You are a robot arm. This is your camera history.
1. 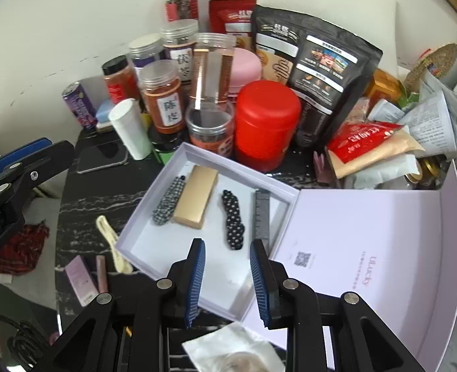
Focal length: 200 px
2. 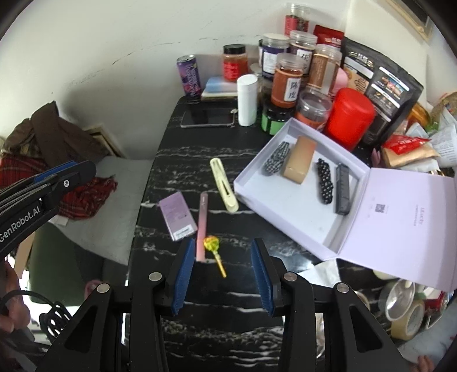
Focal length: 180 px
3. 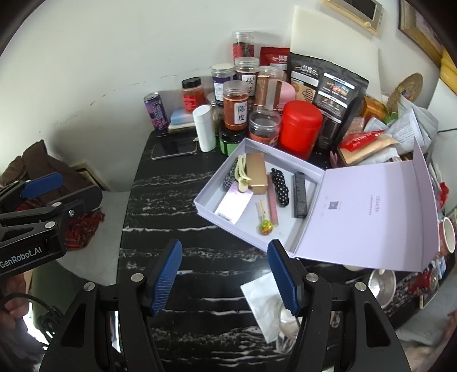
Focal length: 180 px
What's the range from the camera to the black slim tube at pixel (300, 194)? 37.8 cm
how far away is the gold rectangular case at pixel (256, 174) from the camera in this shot 39.3 cm
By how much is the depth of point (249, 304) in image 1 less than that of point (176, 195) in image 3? 19.0 cm
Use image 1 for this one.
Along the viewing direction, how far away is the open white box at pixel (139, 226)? 32.2 cm
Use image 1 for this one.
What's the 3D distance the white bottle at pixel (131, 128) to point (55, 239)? 65.8 cm
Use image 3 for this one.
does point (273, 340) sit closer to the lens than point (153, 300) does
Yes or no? no
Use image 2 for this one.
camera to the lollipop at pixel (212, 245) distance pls 29.7 cm
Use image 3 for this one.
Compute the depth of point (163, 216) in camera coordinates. 39.9 cm
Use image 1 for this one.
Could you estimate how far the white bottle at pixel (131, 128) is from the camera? 33.1 cm
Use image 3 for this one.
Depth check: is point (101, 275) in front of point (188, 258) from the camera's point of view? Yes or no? no
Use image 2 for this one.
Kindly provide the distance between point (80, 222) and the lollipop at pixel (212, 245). 71.0 cm
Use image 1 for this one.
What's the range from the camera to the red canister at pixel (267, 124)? 27.7 cm
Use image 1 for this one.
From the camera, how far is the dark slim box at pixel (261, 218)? 33.0 cm
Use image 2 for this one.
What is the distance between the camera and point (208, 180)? 37.9 cm
